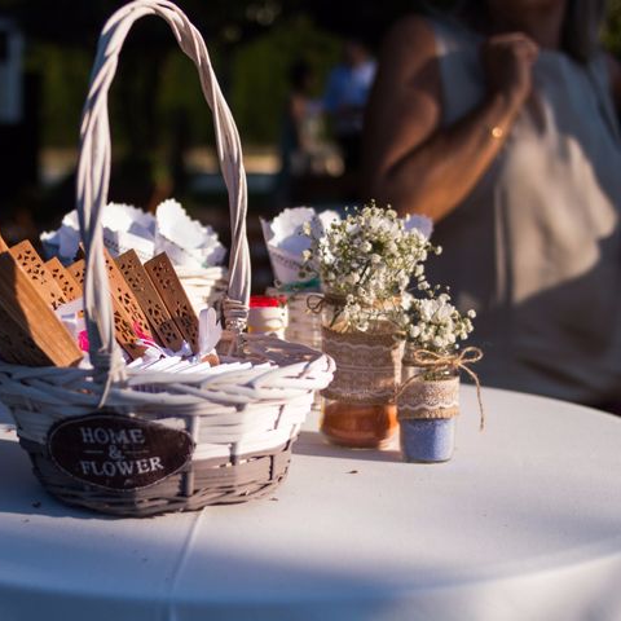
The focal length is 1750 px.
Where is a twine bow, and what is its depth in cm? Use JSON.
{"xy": [448, 368], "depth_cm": 176.9}
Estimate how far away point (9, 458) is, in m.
1.810
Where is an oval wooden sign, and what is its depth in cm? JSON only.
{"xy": [118, 450], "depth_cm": 158.6}
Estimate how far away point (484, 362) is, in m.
2.555
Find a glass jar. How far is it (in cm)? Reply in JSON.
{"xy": [362, 387], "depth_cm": 181.2}
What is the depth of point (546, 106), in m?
2.496
